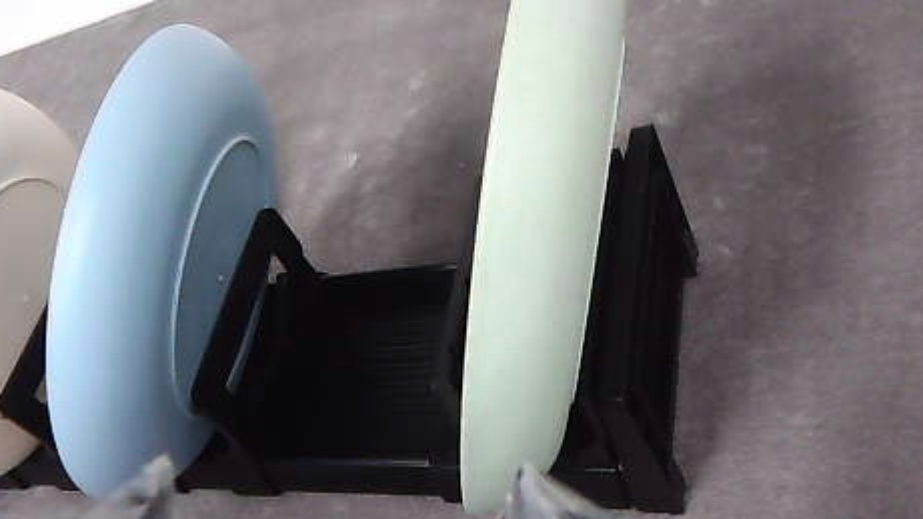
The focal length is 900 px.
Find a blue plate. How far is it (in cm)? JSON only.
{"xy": [175, 179], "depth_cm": 30.8}
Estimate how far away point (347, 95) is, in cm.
57.2
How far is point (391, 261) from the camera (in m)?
0.468
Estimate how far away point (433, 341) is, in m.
0.418
